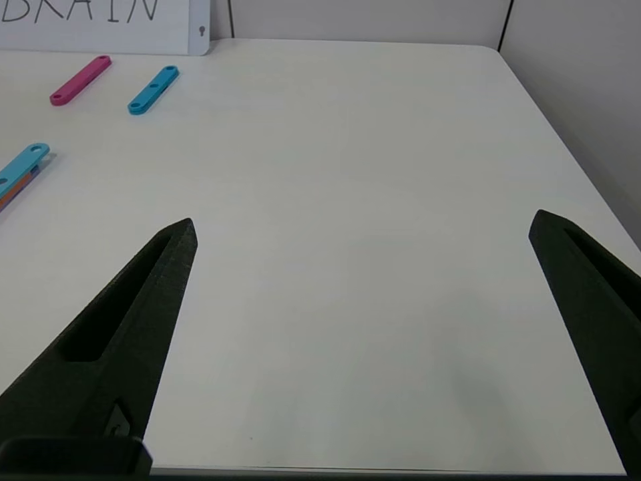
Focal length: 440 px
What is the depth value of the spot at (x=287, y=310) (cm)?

27.4cm

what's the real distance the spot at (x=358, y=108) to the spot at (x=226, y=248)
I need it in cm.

25.2cm

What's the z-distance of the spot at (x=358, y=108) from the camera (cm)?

48.5cm

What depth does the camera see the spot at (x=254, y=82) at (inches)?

21.0in

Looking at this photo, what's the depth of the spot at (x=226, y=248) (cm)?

31.8cm

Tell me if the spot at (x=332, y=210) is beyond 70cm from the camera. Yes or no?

No

